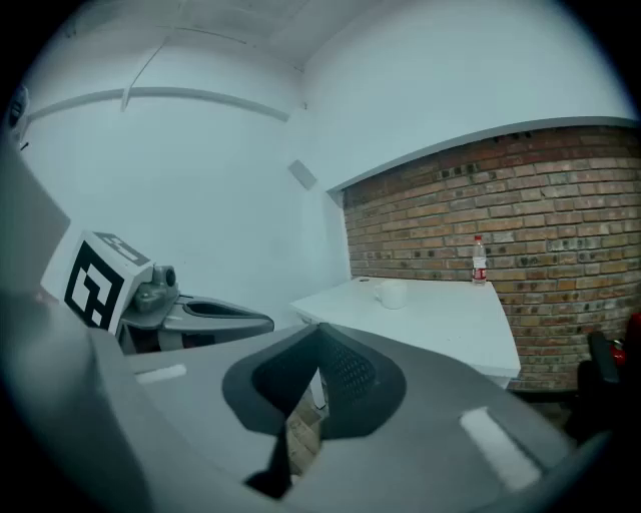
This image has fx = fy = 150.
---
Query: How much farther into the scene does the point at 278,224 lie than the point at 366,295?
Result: 27.7 centimeters.
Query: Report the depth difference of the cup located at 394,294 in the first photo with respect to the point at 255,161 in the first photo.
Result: -39.5 centimeters.
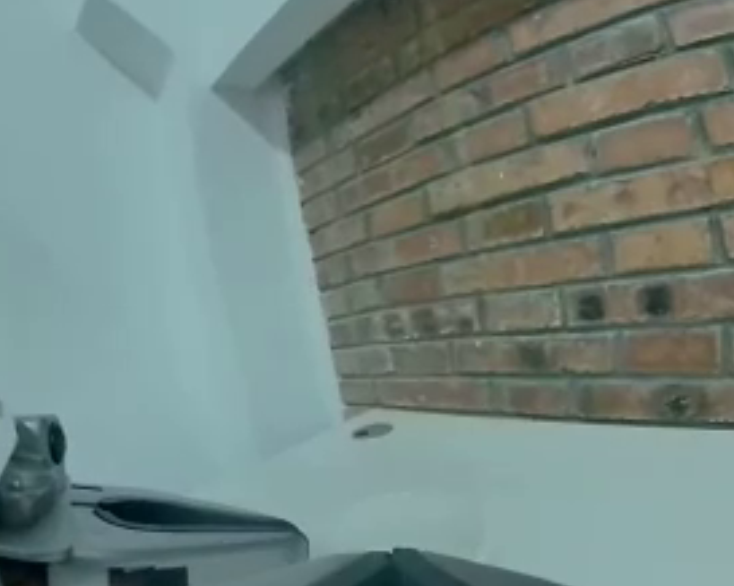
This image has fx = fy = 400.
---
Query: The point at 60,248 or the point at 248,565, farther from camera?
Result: The point at 60,248.
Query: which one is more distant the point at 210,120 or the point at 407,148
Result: The point at 210,120.
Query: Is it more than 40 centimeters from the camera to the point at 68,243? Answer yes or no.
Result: Yes.
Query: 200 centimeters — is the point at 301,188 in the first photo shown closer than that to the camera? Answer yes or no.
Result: Yes.
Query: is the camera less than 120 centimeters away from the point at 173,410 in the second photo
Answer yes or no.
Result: Yes.
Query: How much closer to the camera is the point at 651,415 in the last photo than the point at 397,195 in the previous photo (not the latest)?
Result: 43.4 centimeters.
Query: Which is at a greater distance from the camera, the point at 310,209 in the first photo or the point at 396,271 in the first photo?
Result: The point at 310,209 in the first photo.
